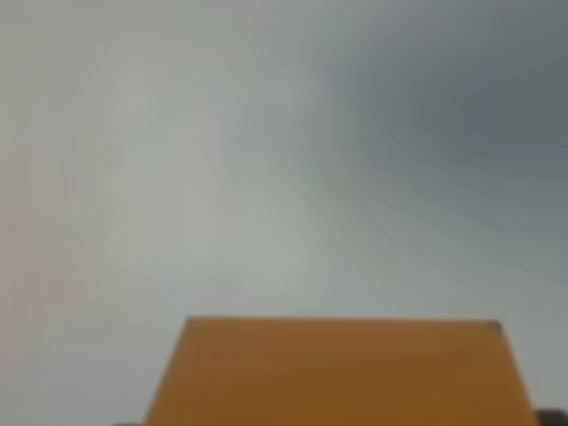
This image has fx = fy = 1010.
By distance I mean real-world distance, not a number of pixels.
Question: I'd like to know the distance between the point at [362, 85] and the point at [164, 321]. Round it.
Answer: I'd say 9 cm.

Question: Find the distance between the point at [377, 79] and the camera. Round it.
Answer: It's 26 cm away.

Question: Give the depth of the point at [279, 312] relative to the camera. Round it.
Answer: The camera is 28 cm from the point at [279, 312].

